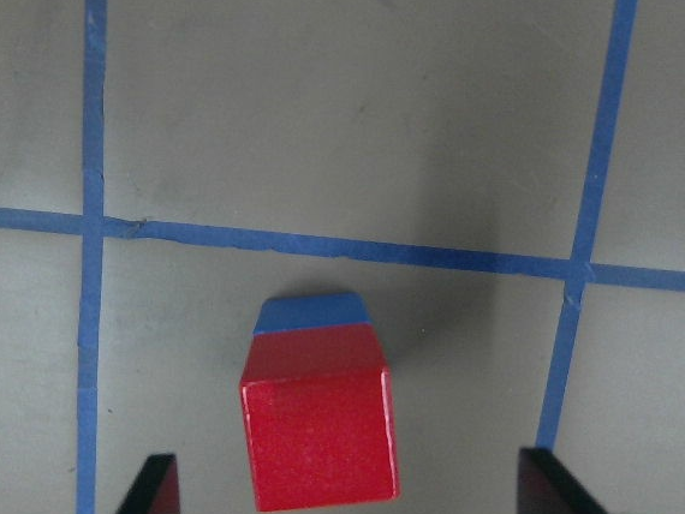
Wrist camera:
Give me the width of the red block seen at (315, 387), please. Reply in plain English.
4.8 cm or so.
Is the red block seen at (315, 387) or the blue block seen at (283, 315) the nearer one? Reply in plain English.
It's the red block.
